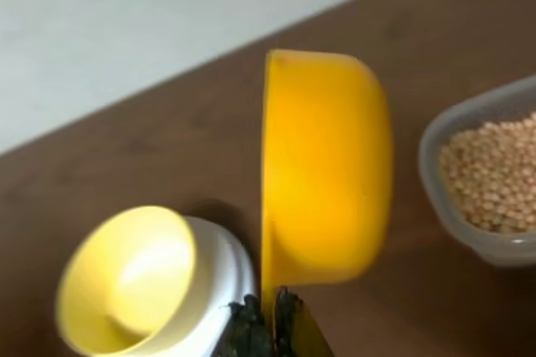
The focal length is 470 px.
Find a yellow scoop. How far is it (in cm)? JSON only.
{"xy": [327, 161], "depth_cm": 9.4}
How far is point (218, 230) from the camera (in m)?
0.40
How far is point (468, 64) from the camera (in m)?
0.45
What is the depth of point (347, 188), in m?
0.09
